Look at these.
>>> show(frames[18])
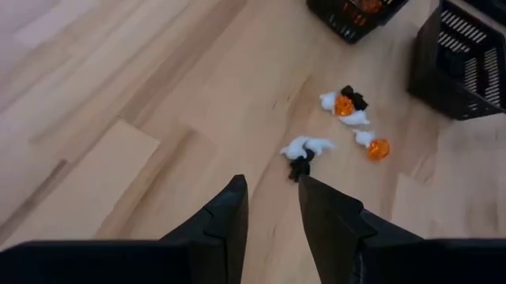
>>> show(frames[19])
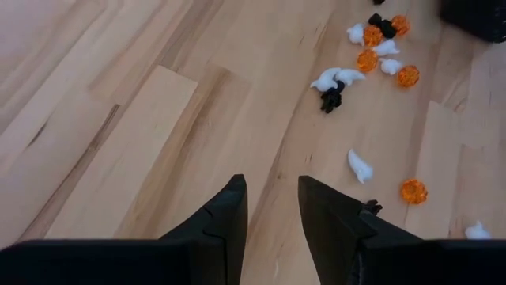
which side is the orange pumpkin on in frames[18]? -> right
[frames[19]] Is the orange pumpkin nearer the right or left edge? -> right
